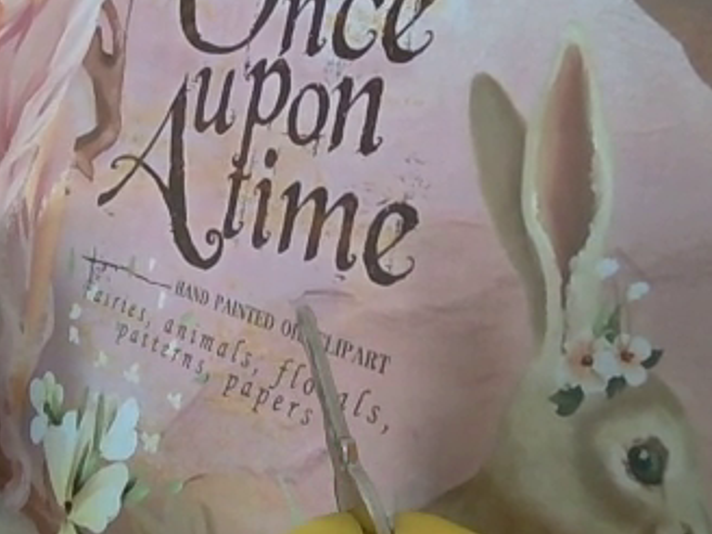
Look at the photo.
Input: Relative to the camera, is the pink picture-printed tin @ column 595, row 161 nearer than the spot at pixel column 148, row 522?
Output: Yep.
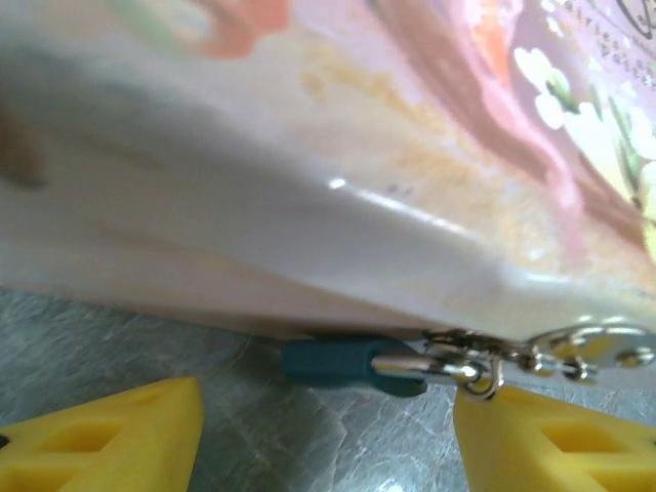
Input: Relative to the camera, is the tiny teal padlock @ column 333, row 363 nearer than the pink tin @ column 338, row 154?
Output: Nope.
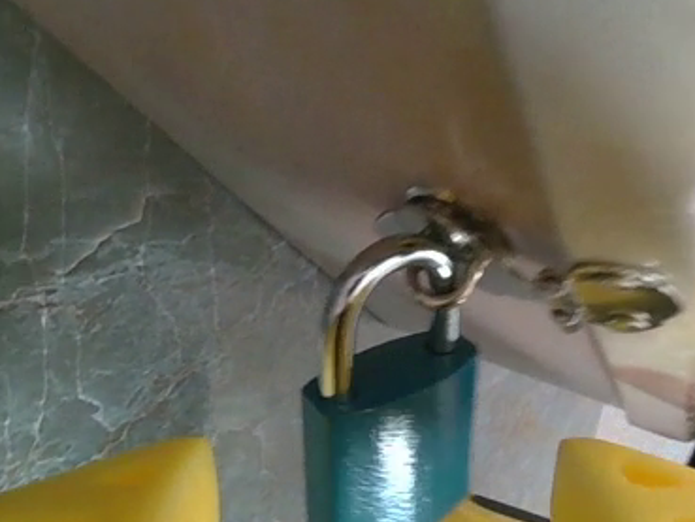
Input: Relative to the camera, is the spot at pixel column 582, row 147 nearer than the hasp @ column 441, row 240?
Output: Yep.
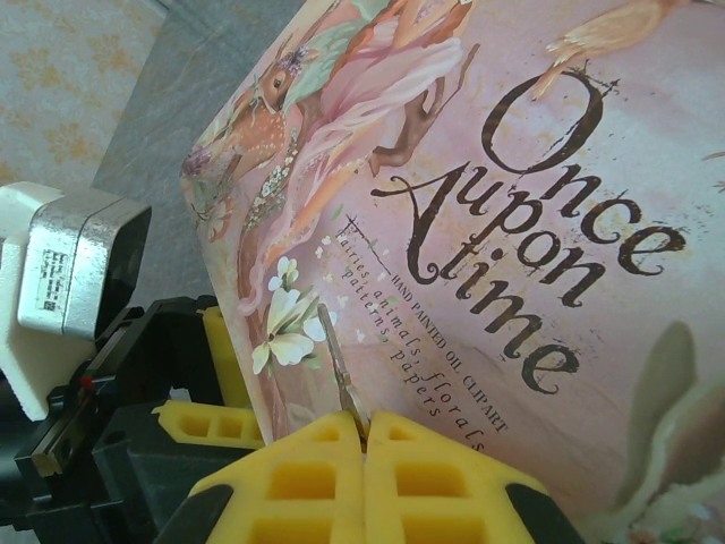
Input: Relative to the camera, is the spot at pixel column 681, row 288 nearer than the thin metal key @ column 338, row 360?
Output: Yep.
